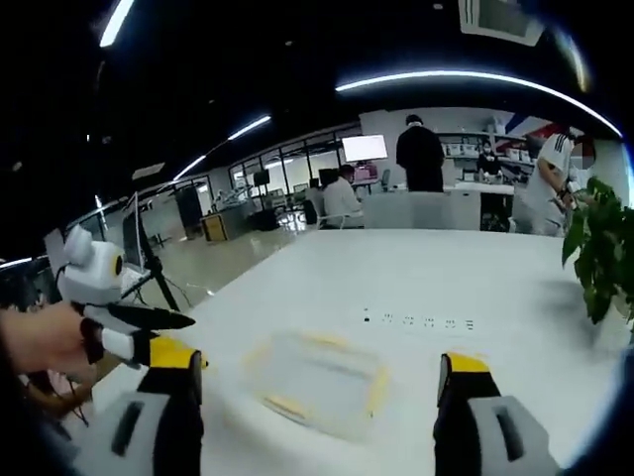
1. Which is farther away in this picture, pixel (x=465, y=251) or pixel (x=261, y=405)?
pixel (x=465, y=251)
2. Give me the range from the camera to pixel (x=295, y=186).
215.8in
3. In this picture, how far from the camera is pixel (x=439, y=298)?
15.7in
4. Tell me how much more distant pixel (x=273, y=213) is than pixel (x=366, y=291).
174.0in
